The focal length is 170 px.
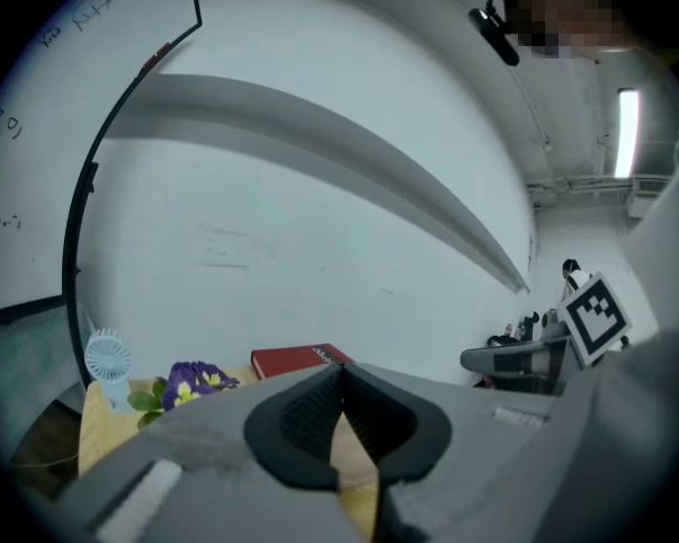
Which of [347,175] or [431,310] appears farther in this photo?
[431,310]

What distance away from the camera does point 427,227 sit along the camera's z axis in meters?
0.81

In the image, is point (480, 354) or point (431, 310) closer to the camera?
point (480, 354)

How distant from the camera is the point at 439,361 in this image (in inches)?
38.31

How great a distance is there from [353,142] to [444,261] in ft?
2.56

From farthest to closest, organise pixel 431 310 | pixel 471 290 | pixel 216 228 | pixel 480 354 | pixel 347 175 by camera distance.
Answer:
pixel 471 290 > pixel 431 310 > pixel 347 175 > pixel 216 228 > pixel 480 354

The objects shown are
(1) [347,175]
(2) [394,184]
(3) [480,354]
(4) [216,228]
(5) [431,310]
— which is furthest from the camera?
(5) [431,310]

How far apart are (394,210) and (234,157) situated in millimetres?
645

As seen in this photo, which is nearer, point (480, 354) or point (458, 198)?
point (480, 354)

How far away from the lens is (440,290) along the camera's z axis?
0.89m

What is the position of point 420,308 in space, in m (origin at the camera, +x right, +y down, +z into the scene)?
(0.421, 0.189, 0.822)

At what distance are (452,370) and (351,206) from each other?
141.3cm

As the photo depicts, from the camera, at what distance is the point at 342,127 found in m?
0.45

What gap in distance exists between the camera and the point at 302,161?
525mm

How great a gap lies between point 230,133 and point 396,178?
2.176 ft

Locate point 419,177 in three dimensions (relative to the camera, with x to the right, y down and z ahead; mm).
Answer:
(331, -391, 617)

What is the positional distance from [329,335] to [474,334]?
54.74 inches

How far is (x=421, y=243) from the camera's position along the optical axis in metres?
0.79

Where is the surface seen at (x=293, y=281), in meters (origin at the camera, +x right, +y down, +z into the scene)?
(-0.151, 0.031, 0.543)

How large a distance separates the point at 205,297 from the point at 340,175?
62.1 cm

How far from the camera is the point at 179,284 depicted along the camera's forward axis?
392mm

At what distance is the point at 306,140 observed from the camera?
1.707 ft

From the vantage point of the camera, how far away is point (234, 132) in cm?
41.8
